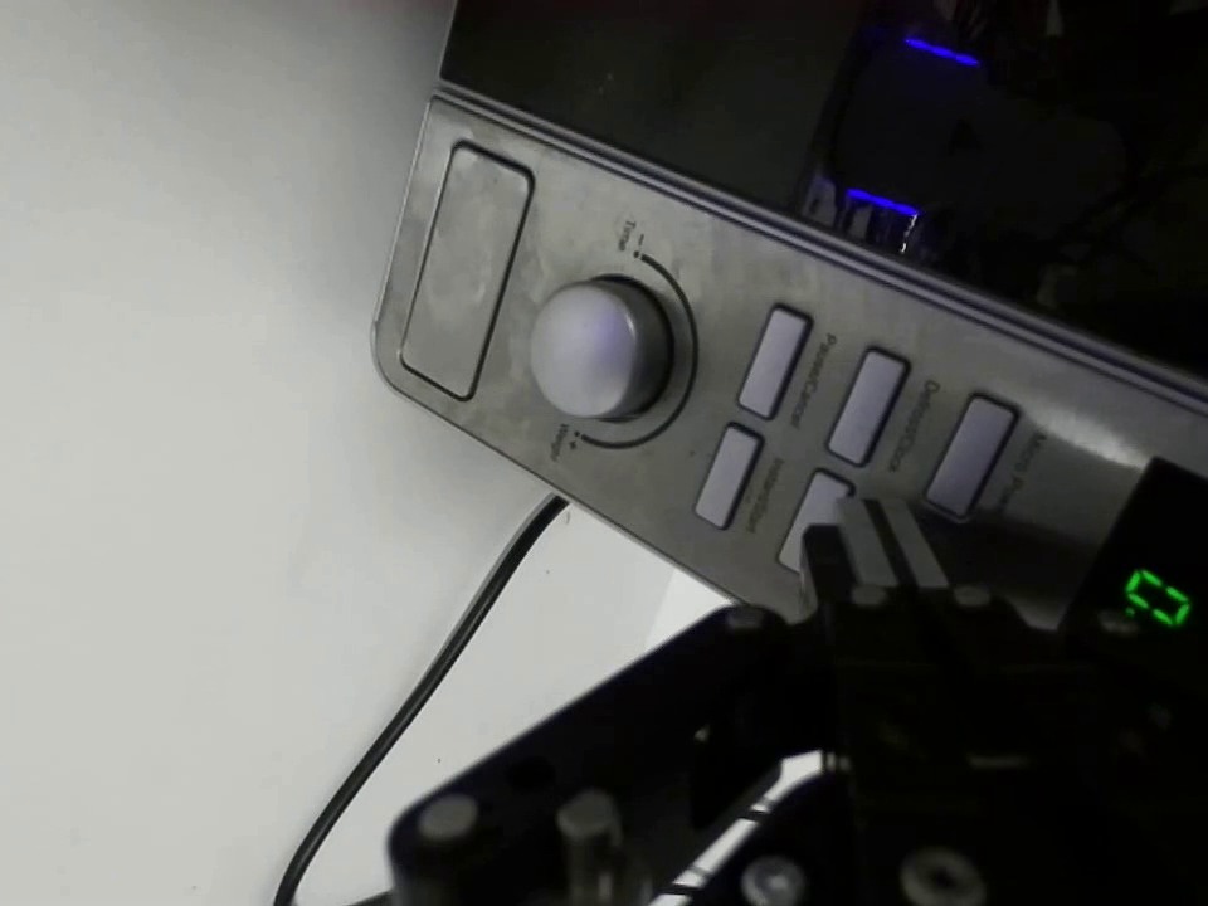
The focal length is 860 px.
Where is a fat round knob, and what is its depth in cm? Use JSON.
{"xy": [595, 350], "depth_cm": 18.4}
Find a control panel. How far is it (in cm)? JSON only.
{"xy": [916, 332], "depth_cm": 16.3}
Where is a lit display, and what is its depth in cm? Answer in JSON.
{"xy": [1187, 555], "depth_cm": 14.7}
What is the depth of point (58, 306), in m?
0.176
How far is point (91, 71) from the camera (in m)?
0.162
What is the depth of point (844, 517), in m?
0.155
